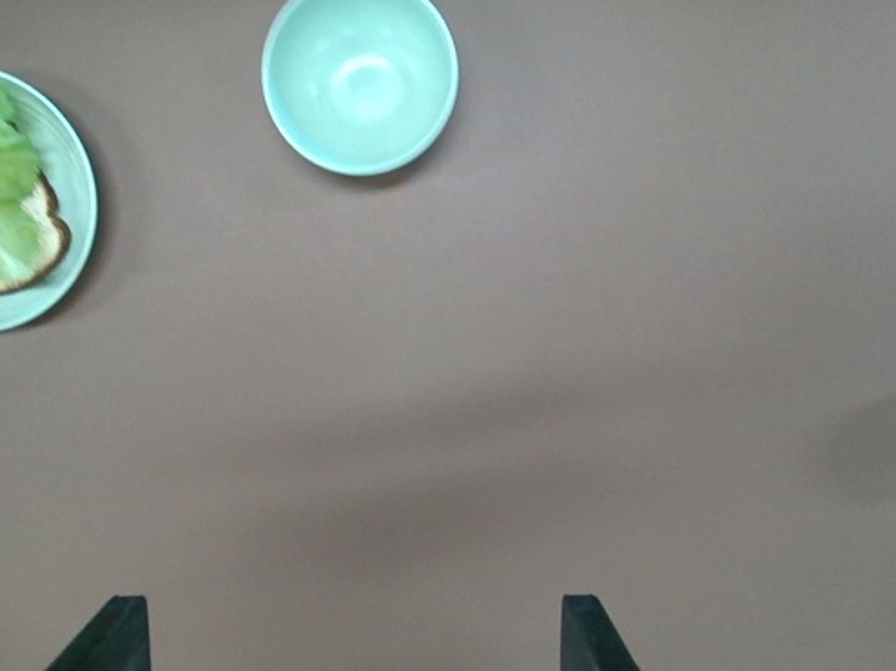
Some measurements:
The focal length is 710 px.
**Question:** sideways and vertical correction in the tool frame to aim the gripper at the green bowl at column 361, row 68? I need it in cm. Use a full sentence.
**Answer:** To line the gripper up with the green bowl at column 361, row 68 in its own frame, it should move 2.0 centimeters to the left and 23.7 centimeters up.

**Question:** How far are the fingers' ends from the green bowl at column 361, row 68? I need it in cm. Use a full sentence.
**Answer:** The straight-line distance between the gripper tips and the green bowl at column 361, row 68 is 44.8 centimeters.

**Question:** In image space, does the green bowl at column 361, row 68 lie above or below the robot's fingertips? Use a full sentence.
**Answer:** The green bowl at column 361, row 68 appears above the robot's fingertips in the shot.

